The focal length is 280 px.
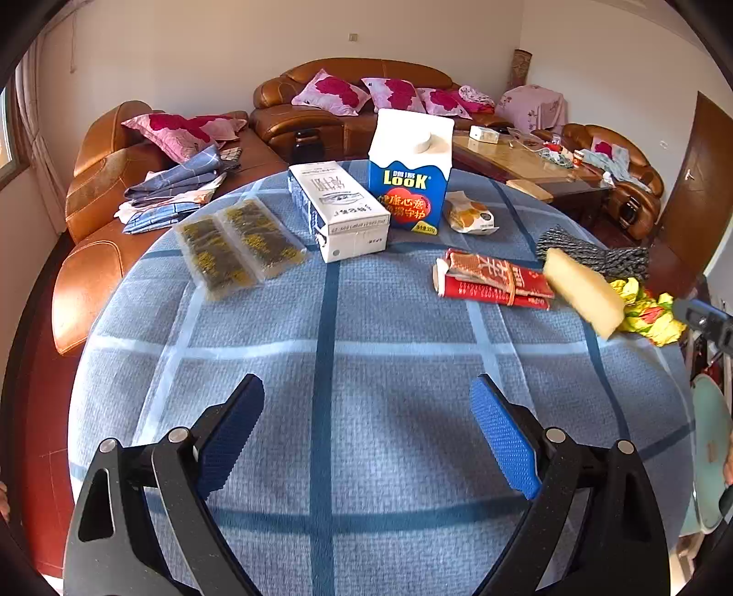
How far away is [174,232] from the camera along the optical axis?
0.770 ft

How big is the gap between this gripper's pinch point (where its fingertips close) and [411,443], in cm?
4.5

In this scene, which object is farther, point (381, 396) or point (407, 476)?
point (381, 396)

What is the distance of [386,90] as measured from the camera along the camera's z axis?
1791 mm

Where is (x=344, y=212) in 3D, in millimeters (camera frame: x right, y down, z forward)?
(-17, -69, 211)

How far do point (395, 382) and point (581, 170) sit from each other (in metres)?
1.909

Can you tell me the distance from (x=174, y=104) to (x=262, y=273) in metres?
2.470

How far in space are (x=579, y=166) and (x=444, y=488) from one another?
2.053 metres

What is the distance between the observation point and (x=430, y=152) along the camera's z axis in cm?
21.3

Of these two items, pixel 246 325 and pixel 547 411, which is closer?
pixel 547 411

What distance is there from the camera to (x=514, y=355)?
0.172 metres

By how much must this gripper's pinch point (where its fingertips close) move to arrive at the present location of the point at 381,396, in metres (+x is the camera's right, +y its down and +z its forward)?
(0.009, 0.018, 0.022)

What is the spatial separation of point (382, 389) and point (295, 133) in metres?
1.692

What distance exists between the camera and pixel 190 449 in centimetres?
6.3

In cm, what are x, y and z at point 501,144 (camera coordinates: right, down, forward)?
(72.3, -84.4, 122.6)

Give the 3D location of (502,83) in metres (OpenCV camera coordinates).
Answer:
(1.820, -2.924, 2.625)

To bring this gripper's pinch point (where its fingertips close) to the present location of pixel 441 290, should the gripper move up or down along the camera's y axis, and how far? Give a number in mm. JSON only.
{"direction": "up", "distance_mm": 42}

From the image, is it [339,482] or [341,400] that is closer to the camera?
[339,482]

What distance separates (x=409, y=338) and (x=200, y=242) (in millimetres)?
199

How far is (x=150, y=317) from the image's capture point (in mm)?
170

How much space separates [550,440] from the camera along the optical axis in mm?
64

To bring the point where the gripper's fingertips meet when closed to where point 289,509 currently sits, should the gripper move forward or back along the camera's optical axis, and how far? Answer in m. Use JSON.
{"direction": "back", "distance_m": 0.025}

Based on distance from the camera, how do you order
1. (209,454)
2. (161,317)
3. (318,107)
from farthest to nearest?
(318,107)
(161,317)
(209,454)

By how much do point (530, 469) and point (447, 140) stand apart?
9.64 inches

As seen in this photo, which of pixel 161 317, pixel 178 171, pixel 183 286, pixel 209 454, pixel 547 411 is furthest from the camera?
pixel 178 171

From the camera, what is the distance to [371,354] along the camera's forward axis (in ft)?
0.563

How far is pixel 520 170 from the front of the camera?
3.136 ft
